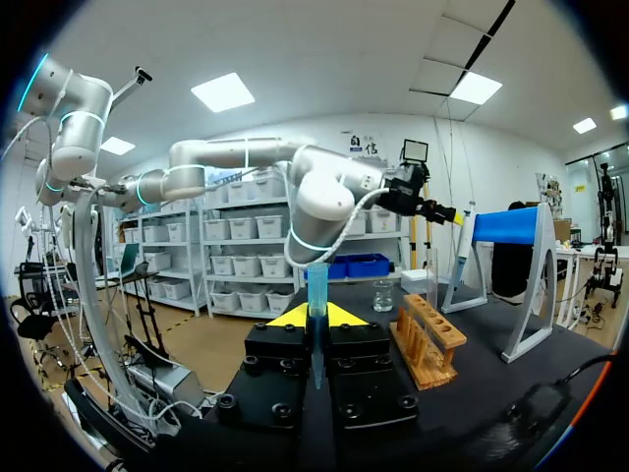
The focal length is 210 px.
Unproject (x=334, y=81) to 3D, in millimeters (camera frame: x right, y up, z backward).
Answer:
(179, 1664, -1893)

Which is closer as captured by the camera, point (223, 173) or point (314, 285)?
point (314, 285)

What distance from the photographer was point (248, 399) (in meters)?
0.057

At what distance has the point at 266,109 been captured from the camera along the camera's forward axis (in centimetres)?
239.5

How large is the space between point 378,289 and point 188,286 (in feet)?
9.967

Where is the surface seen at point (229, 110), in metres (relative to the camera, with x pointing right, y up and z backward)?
(-1.192, 1.588, -2.260)

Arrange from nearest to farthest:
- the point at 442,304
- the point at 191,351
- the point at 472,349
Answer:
1. the point at 472,349
2. the point at 442,304
3. the point at 191,351

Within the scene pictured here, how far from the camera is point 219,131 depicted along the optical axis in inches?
108.31

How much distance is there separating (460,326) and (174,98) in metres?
3.064

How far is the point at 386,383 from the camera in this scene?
6.7cm

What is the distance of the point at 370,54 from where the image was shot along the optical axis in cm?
142.6

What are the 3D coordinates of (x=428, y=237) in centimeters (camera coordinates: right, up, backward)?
(120.6, -8.8, -206.7)

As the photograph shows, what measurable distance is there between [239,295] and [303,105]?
8.188 ft

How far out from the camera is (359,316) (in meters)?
0.556

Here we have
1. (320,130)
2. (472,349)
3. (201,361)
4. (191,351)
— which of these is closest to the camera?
(472,349)

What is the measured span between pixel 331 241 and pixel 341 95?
249.2cm

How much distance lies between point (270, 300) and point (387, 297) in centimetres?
183.1

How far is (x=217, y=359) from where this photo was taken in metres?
1.321

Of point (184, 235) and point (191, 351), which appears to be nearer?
point (191, 351)

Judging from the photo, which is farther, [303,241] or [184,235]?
[184,235]

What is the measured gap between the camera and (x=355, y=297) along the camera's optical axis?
731mm

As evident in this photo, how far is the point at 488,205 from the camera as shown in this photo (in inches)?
91.55

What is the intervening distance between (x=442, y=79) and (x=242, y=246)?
329.6 centimetres
